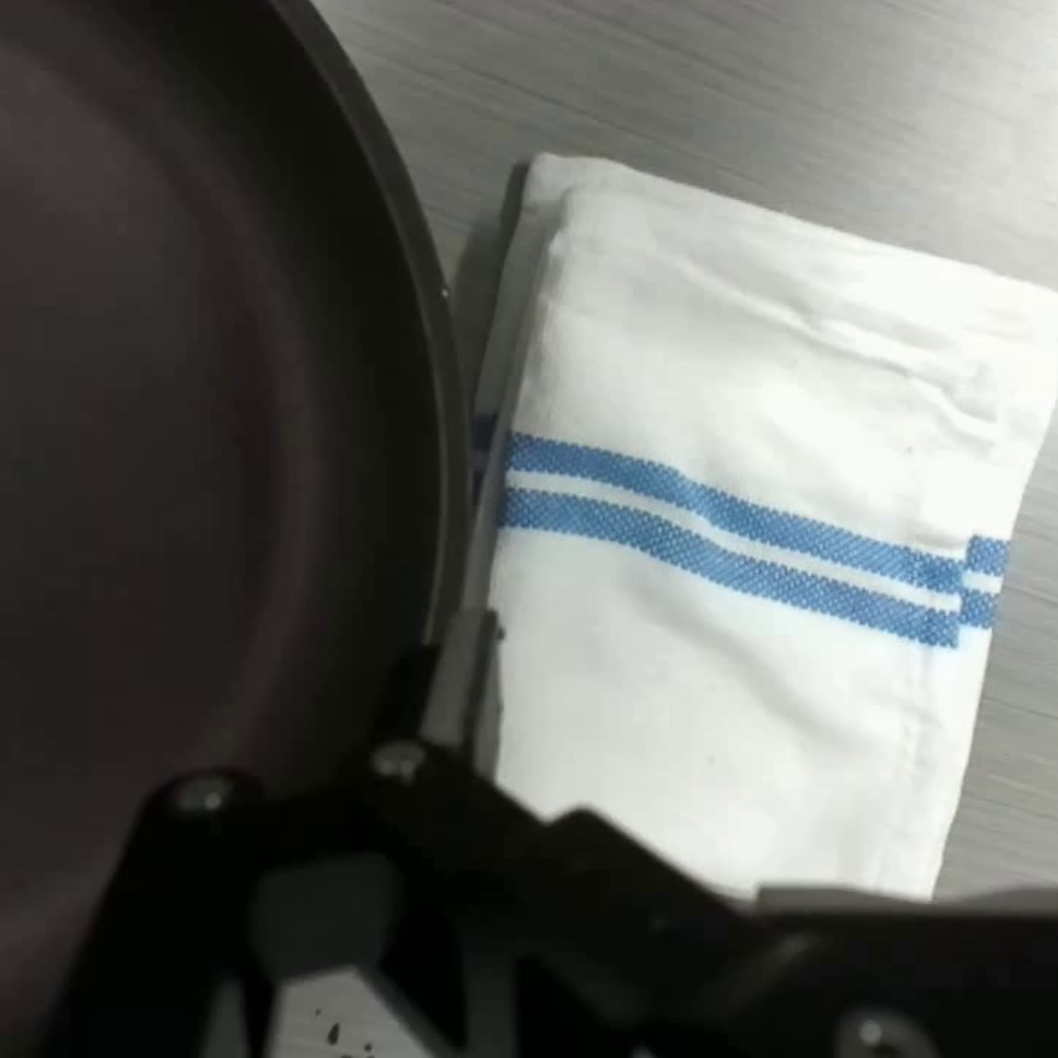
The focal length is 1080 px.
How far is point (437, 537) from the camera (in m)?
0.238
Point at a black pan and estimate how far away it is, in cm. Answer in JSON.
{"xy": [53, 406], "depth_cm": 26.6}
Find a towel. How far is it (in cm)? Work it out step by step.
Location: (779, 416)
Endpoints: (505, 487), (995, 606)
Span in pixels = sqrt((995 - 505)^2 + (606 - 487)^2) = 504 px
Physical span ≈ 14.2 cm
Depth = focal length * physical span / span in pixels = 1080 * 14.2 / 504 = 30.4 cm
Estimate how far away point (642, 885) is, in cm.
8.9
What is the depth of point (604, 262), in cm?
27.6
